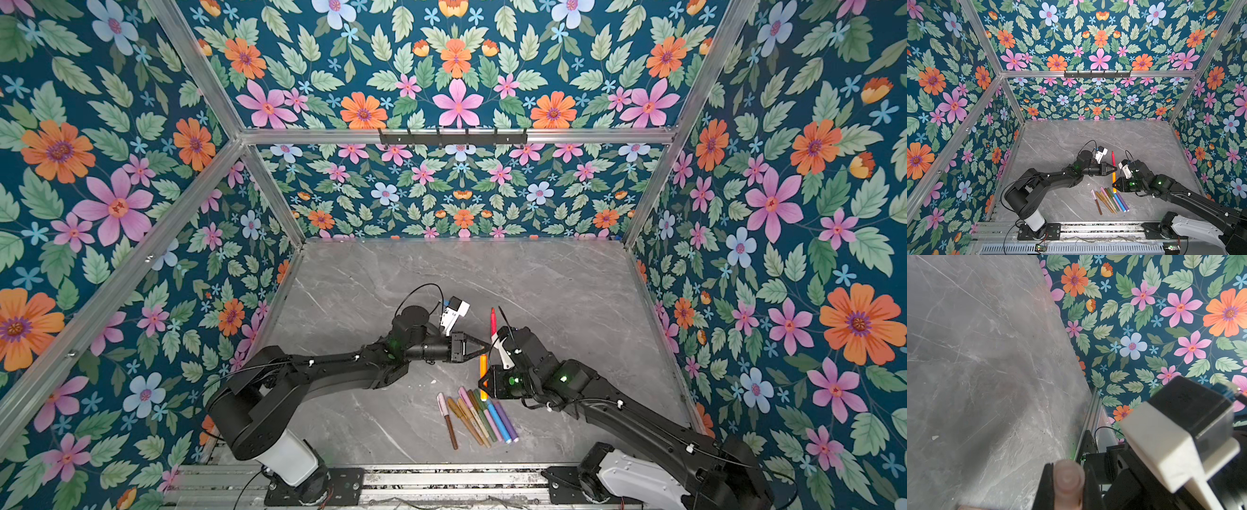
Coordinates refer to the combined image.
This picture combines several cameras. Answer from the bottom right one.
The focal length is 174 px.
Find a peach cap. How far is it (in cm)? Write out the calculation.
Location: (1068, 482)
Endpoints: (1054, 494), (1082, 494)
Size in pixels = 1082 - 1054 = 28 px
Real size ≈ 1.2 cm
Distance from the camera = focal length · real size / size in pixels = 174 · 1.2 / 28 = 7.5 cm
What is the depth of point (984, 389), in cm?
24.2
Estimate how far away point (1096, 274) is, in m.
0.538
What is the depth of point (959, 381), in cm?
21.4
